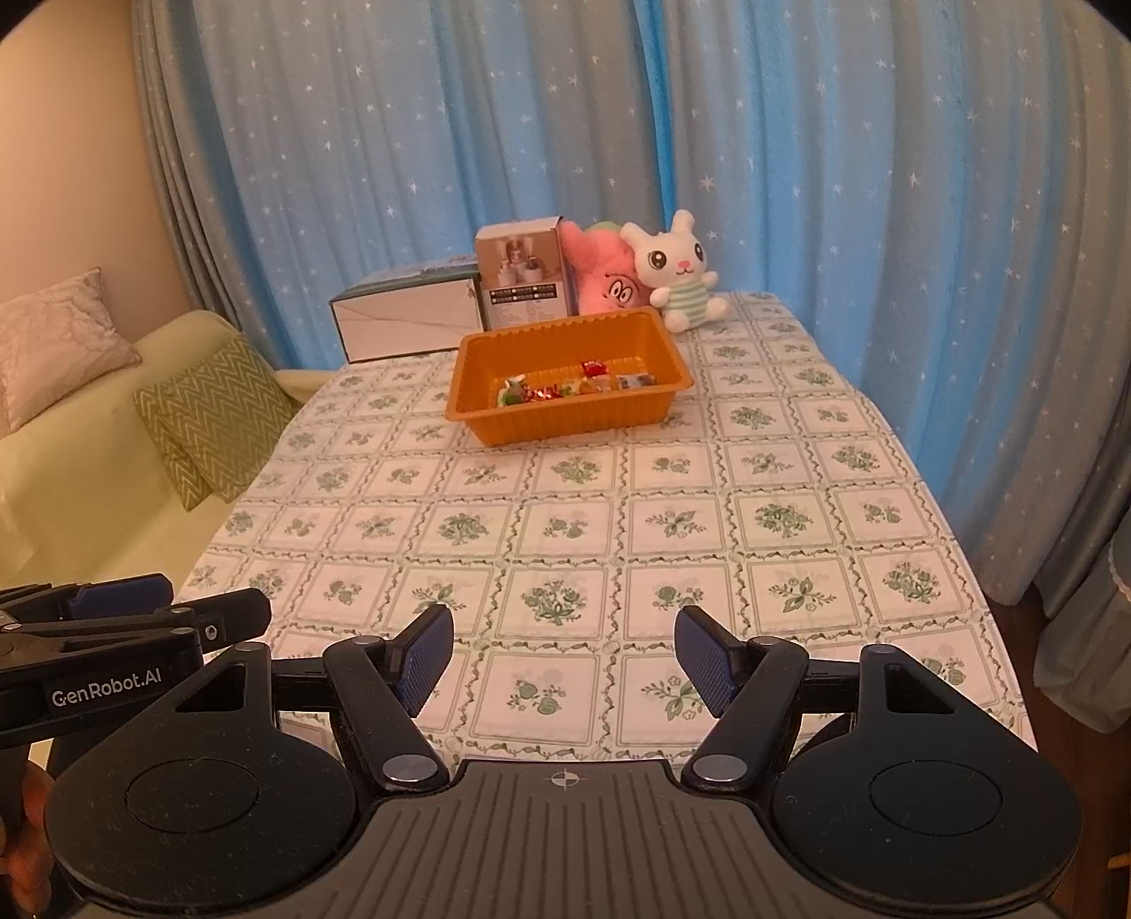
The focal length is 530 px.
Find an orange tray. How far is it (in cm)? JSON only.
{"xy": [626, 339], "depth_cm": 71.5}
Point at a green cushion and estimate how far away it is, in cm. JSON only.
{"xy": [218, 419], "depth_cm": 121.4}
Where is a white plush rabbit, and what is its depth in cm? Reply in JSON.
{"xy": [669, 259], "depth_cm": 73.8}
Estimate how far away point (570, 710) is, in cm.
34.5
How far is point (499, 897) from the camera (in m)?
0.038
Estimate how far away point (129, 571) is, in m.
1.046
